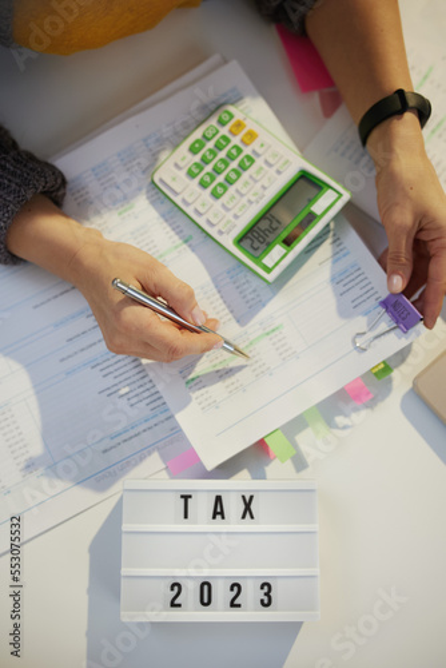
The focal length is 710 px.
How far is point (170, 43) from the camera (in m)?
0.67
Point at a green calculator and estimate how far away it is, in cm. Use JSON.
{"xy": [249, 190], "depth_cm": 62.2}
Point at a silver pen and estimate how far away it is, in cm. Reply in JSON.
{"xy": [172, 314], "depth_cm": 58.1}
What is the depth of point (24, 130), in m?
0.65
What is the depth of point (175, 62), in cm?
66.5
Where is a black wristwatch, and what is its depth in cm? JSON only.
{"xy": [393, 110], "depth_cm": 60.7}
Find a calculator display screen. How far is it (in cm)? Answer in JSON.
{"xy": [282, 218], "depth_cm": 61.3}
